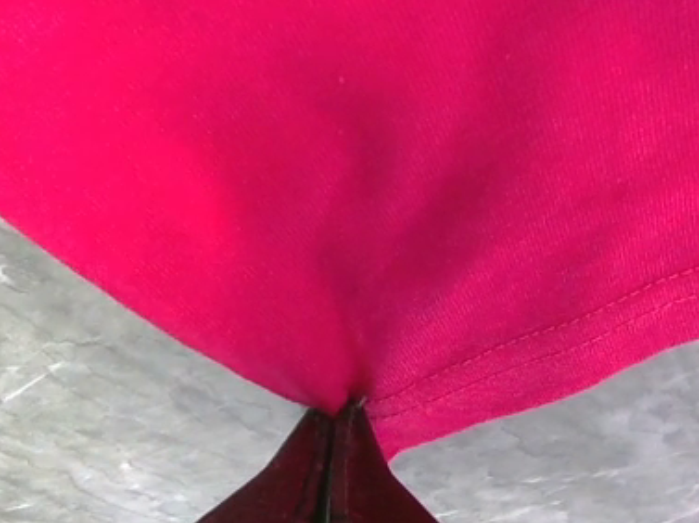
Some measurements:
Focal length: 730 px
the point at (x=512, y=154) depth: 4.1 inches.
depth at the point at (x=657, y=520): 8.1 inches.
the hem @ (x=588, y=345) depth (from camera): 5.4 inches.
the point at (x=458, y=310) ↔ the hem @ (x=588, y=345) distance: 1.2 inches.
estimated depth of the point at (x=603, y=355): 5.5 inches.
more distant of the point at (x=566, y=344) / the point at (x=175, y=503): The point at (x=175, y=503).
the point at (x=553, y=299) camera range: 5.1 inches.
